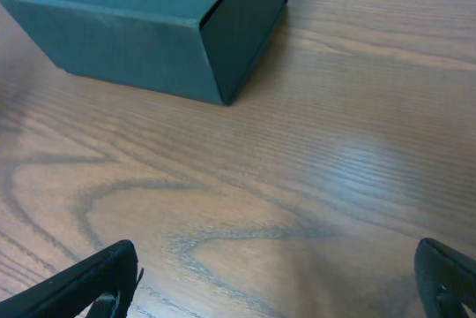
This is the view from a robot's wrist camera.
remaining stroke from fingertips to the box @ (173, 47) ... 6.3 in
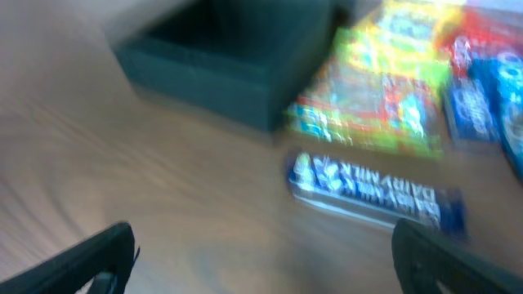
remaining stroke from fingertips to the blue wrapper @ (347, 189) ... 4.6 in
